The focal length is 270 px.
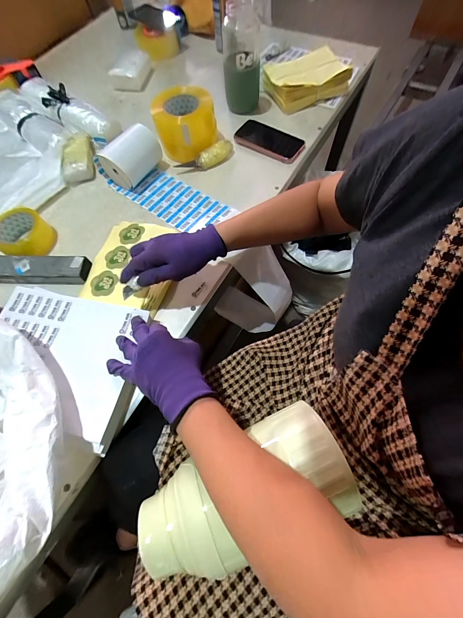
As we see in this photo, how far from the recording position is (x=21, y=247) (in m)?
0.508

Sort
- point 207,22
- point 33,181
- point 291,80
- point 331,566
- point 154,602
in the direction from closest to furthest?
point 331,566 < point 154,602 < point 33,181 < point 291,80 < point 207,22

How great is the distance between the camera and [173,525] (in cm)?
31.3

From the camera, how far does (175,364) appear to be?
33.1cm

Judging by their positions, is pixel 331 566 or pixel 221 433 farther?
pixel 221 433

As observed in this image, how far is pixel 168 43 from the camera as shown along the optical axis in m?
0.780

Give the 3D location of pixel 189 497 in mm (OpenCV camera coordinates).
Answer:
(-51, 228, 321)

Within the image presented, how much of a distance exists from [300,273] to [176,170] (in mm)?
420

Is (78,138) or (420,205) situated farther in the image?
(78,138)

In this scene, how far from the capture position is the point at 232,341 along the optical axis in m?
0.904

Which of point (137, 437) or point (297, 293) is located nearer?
point (137, 437)

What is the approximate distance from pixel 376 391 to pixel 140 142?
61.8 centimetres

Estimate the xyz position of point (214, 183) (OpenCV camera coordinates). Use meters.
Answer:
(-0.038, -0.283, 0.600)

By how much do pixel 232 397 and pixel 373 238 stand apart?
292 millimetres

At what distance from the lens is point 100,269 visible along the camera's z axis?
50.6cm

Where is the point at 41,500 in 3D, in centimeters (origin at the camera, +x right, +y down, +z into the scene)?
(-20.4, 20.5, 28.5)

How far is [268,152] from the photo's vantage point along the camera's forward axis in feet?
2.042

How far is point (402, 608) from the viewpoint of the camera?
0.176 m

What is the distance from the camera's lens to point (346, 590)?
190 mm

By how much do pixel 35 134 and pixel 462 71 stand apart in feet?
5.985

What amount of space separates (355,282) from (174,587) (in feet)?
1.389

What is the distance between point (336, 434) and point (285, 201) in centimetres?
35.5

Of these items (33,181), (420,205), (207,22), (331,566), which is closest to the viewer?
(331,566)
